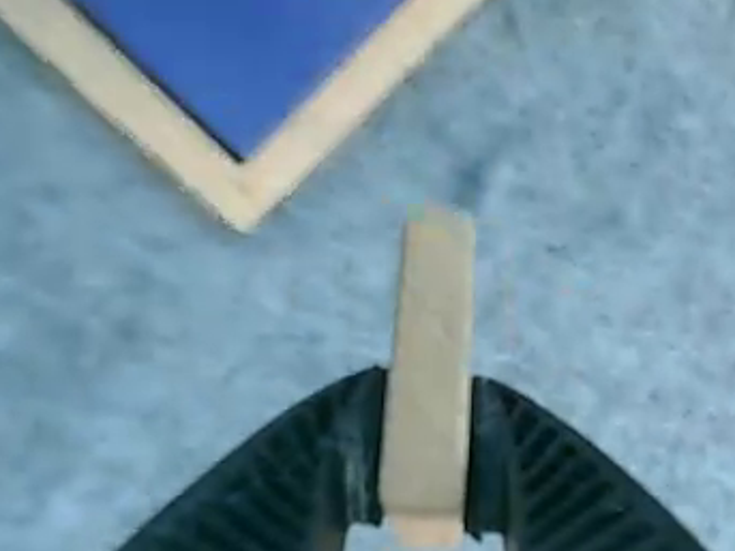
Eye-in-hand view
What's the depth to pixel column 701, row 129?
About 208 mm

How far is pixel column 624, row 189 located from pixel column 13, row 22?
About 130 mm

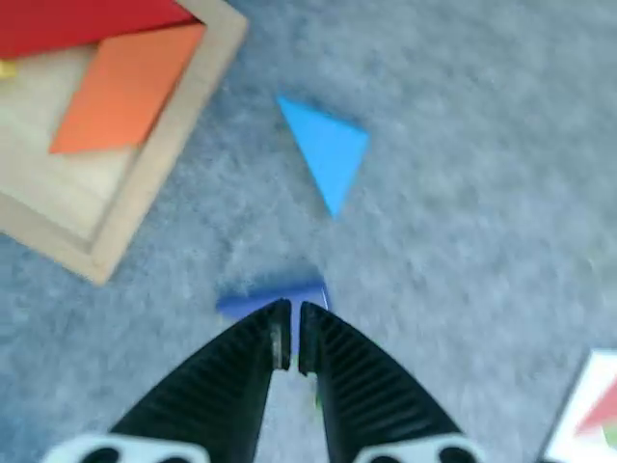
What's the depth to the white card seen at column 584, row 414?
About 210 mm

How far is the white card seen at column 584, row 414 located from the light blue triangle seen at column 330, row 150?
About 179 mm

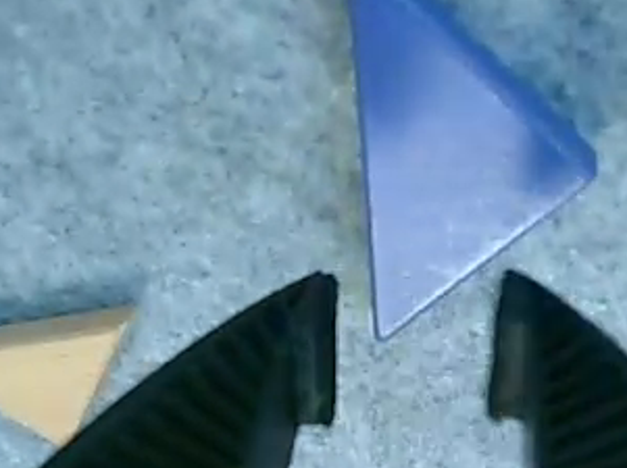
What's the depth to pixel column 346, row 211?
About 156 mm

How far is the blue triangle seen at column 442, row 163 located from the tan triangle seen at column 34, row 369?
About 90 mm

